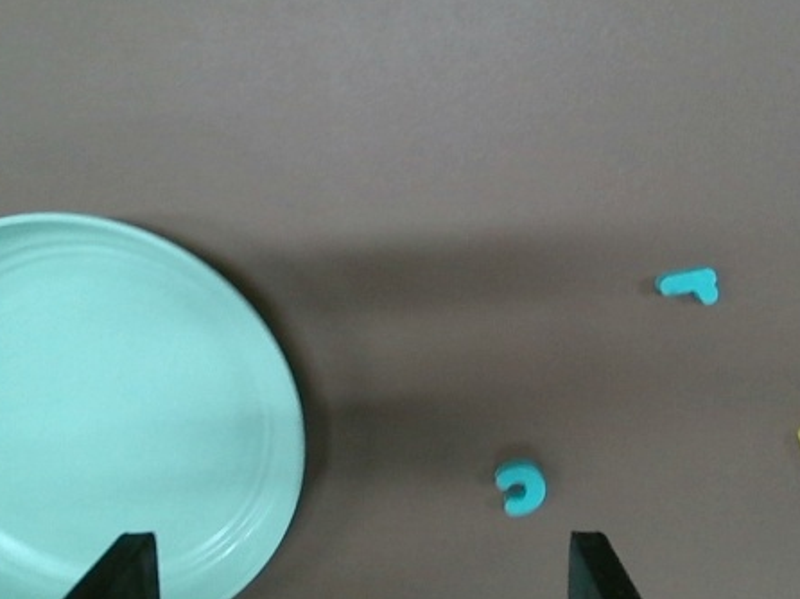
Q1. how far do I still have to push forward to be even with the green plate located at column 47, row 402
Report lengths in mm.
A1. Approx. 150 millimetres.

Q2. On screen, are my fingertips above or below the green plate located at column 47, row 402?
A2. Below.

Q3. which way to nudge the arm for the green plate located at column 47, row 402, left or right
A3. Left.

